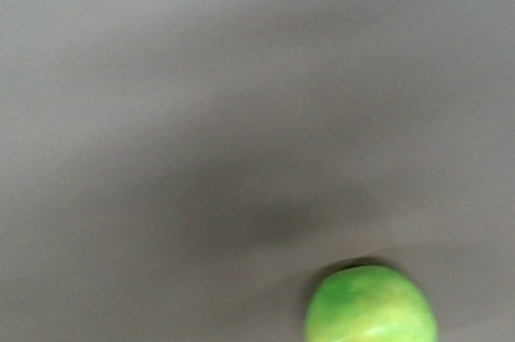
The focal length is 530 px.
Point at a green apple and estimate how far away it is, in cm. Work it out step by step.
Position in the image: (368, 322)
Edge pixels: (306, 332), (436, 332)
Span in pixels = 436 - 306 = 130 px
True span ≈ 8.1 cm
Distance from the camera = focal length × true span / span in pixels = 530 × 8.1 / 130 = 33.0 cm
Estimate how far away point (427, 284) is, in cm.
37.1
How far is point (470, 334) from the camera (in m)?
0.39
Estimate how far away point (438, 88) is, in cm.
31.2
